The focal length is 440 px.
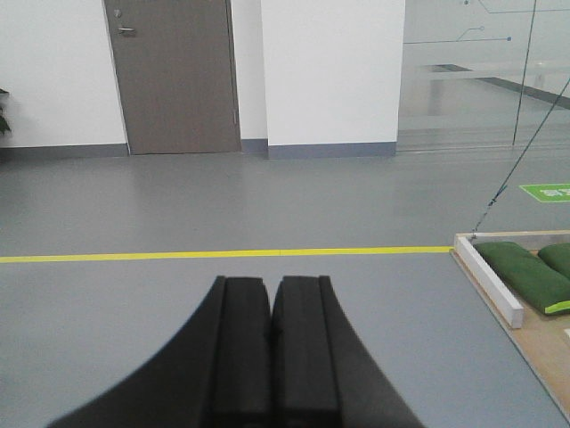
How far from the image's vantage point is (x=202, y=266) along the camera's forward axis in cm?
190.7

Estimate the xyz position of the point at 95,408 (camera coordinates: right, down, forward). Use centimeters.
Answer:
(-3.2, 3.8, 7.9)

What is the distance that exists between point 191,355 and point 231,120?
11.253 ft

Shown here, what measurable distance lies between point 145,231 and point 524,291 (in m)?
1.687

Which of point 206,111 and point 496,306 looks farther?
point 206,111

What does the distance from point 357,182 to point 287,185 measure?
1.450 ft

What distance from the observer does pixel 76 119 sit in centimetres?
347.9

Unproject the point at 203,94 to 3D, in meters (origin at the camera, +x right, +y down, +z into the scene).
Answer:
(-0.542, -0.770, 3.385)

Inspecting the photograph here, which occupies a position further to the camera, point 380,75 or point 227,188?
point 380,75

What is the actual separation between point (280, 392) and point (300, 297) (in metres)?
0.030

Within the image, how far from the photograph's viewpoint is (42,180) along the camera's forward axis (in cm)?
311.2

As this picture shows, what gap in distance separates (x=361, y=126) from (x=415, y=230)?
4.149ft

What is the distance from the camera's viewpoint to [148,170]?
3189 mm

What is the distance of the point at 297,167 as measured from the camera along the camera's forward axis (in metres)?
3.091

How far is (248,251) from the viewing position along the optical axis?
201.0 centimetres

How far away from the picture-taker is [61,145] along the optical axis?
3557 millimetres

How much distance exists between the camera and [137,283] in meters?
1.807

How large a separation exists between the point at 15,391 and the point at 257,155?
7.835ft

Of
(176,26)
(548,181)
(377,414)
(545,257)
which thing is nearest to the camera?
(377,414)

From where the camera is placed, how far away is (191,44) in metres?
3.253

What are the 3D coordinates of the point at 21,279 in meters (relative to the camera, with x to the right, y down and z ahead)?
(-1.068, 0.355, 1.883)

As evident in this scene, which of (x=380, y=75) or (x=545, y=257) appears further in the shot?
(x=380, y=75)

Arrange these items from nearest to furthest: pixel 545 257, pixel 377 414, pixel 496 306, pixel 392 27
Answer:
1. pixel 377 414
2. pixel 496 306
3. pixel 545 257
4. pixel 392 27
